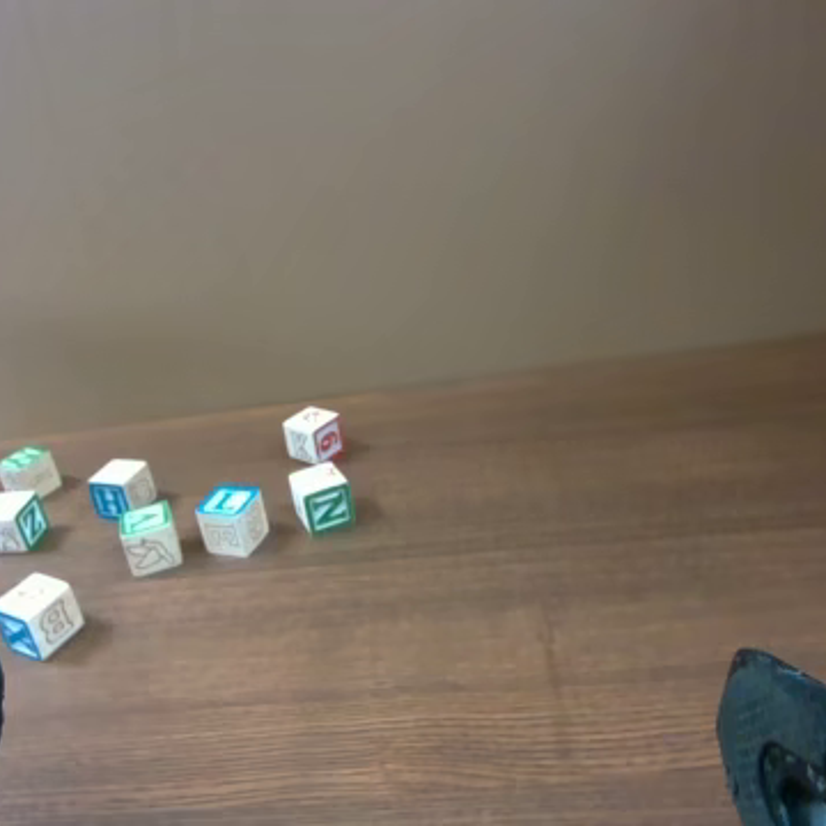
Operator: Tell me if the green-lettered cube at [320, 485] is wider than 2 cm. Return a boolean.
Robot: true
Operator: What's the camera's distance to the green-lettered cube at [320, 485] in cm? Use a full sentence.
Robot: The green-lettered cube at [320, 485] sits 45.0 cm from the camera.
